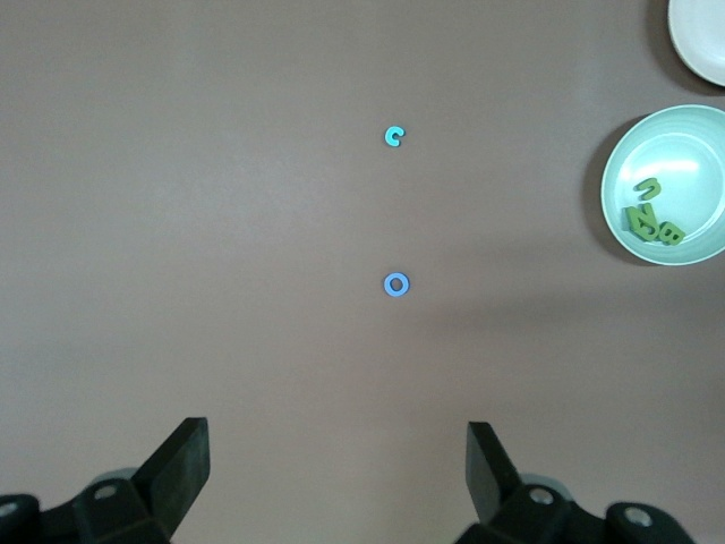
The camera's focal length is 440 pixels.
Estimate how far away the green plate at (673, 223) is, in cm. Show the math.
Actual span ≈ 19.3 cm
Edges: (663, 110), (663, 264)
Span in the image = 264 - 110 = 154 px
Depth = focal length * actual span / span in the image = 440 * 19.3 / 154 = 55.1 cm
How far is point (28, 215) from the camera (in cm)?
61.4
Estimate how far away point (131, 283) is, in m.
0.622
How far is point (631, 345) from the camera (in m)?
0.604
